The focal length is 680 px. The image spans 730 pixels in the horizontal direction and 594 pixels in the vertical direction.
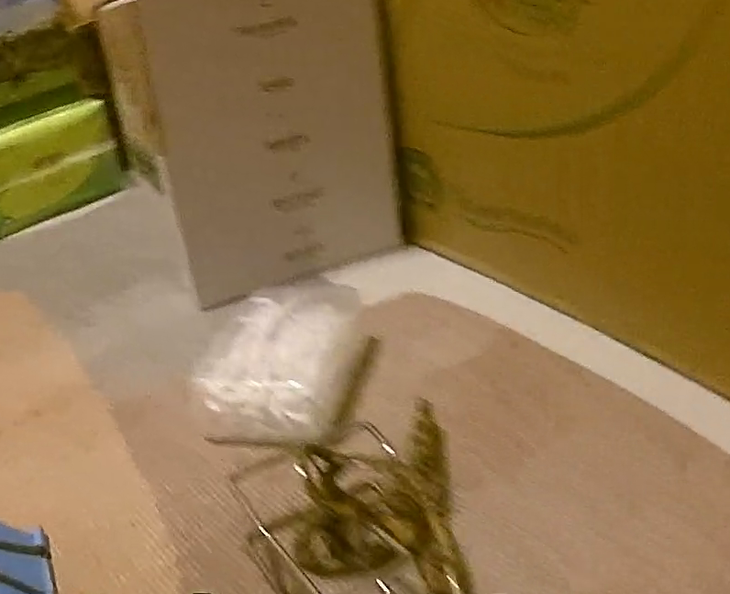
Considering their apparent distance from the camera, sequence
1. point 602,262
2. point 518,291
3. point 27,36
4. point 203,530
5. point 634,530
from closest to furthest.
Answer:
point 634,530, point 203,530, point 602,262, point 518,291, point 27,36

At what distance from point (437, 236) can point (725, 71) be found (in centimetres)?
21.7

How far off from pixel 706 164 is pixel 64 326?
0.355 meters

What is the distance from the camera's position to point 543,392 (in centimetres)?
28.2

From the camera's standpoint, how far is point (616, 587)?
18.8cm

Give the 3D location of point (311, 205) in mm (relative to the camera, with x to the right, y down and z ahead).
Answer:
(-30, -53, 391)

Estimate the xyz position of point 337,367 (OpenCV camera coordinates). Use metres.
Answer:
(-0.011, 0.029, 0.281)

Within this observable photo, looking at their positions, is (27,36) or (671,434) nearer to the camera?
(671,434)

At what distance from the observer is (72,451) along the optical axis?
0.280 m

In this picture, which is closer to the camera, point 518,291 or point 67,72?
point 518,291

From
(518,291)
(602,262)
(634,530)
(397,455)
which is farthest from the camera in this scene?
(518,291)

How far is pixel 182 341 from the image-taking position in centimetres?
35.4

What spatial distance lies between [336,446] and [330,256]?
0.166m

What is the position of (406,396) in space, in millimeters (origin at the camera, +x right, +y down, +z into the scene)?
(18, 42, 290)

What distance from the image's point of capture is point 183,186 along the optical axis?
0.353 meters

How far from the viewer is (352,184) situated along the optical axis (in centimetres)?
39.9

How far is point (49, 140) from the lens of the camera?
578mm

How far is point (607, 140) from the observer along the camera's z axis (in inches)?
10.87

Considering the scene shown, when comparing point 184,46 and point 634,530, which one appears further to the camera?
point 184,46

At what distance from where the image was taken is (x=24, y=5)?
56.8cm

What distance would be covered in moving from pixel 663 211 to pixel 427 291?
0.144 m

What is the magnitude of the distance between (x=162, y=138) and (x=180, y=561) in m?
0.216

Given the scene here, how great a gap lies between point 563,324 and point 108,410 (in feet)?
0.731
